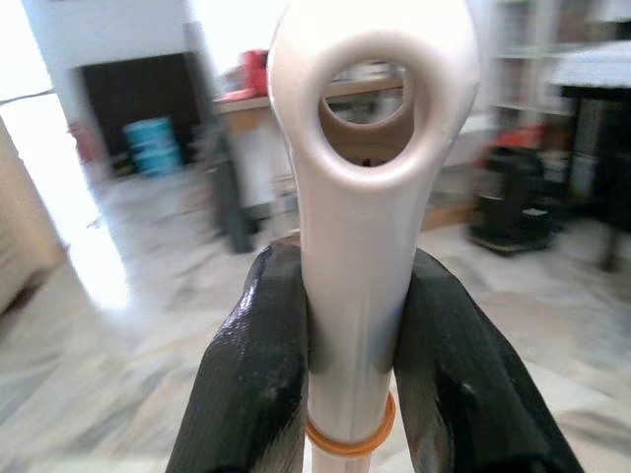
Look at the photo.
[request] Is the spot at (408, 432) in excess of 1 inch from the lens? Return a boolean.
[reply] True
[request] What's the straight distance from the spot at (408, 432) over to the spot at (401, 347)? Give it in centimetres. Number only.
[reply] 1.5
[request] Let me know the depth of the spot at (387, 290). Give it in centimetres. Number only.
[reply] 7.0
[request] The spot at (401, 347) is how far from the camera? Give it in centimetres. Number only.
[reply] 7.8
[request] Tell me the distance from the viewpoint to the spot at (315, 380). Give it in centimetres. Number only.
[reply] 8.8
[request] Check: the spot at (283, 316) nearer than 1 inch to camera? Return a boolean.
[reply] False
